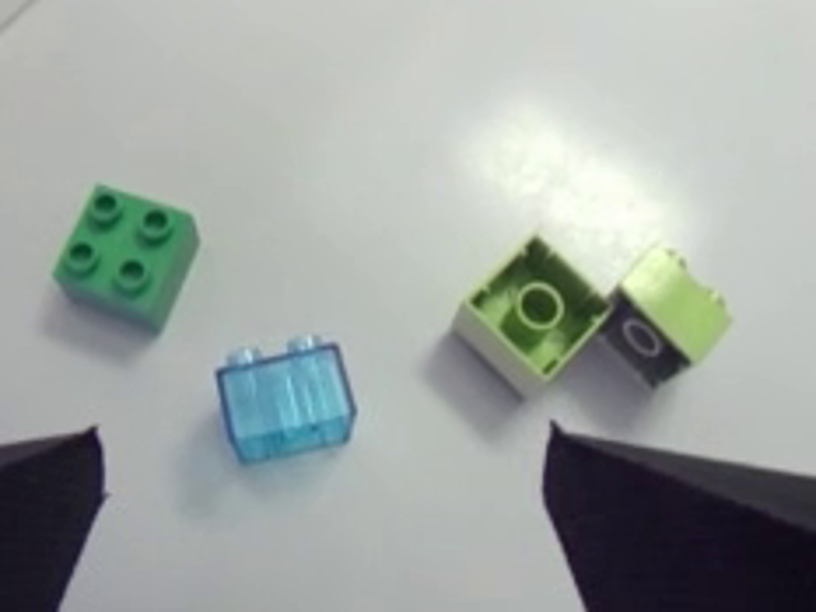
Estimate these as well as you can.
to get centred horizontally in the frame, the dark green brick @ (x=131, y=250) needs to go right.
Sliding the dark green brick @ (x=131, y=250) over to the blue brick @ (x=288, y=396) would move it in the image in this vertical direction: down.
For the dark green brick @ (x=131, y=250) to get to the blue brick @ (x=288, y=396), it must be dragged across the image to the right.
